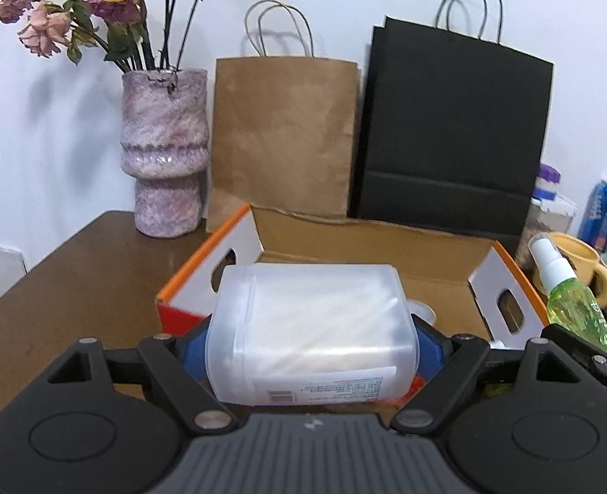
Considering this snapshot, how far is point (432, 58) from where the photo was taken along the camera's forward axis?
14.17 inches

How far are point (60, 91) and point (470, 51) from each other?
0.703 meters

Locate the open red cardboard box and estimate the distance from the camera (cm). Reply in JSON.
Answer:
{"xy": [509, 281], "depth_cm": 33.8}

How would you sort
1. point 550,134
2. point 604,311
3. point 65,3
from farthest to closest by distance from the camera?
point 550,134
point 604,311
point 65,3

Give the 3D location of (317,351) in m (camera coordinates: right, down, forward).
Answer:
(0.005, 0.037, 0.118)

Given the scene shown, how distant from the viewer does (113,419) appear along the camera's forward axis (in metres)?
0.055

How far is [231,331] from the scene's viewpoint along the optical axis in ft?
0.405

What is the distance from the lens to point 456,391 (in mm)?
69

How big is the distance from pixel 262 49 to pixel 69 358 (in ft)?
1.660

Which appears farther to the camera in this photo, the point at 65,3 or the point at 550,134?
the point at 550,134

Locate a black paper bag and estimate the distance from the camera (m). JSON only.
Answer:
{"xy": [451, 133], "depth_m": 0.396}

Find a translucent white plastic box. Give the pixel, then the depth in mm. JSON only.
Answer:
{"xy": [312, 332], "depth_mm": 125}

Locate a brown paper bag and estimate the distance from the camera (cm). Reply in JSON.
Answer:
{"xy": [285, 138], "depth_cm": 45.6}

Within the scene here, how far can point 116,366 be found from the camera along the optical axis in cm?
8.5

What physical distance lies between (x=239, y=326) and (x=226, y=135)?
0.409 metres

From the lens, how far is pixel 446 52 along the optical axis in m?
0.354

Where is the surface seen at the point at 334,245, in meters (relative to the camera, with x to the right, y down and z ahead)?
(0.039, -0.002, 0.443)

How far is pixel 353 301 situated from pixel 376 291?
1.2cm

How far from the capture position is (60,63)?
46.9cm

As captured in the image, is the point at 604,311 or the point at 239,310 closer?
the point at 239,310

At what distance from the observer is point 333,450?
0.173 feet
